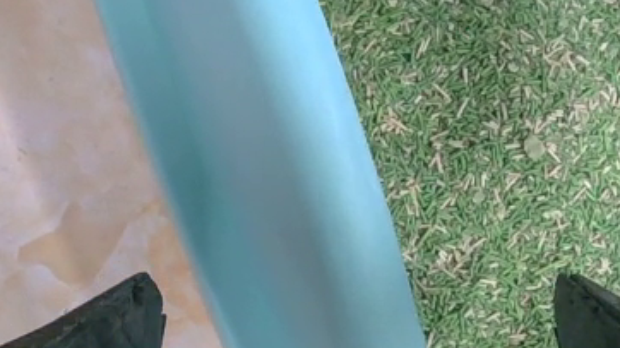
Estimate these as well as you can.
Looking at the image, is the green litter at (557, 59) situated on the gripper's left or right? Answer: right
depth from camera for the green litter at (557, 59) Answer: 29.1 cm
